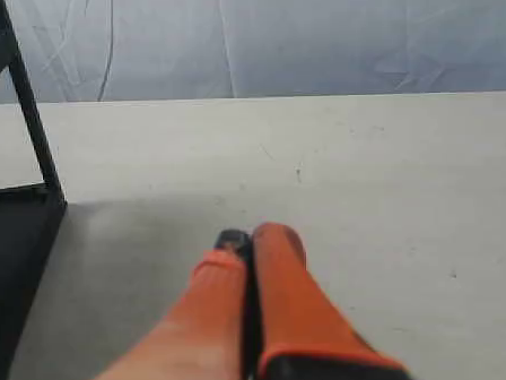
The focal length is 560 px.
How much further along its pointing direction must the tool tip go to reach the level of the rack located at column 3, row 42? I'd say 32.7 centimeters.
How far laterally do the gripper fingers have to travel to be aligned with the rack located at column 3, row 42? That's 19.0 centimeters to the left.
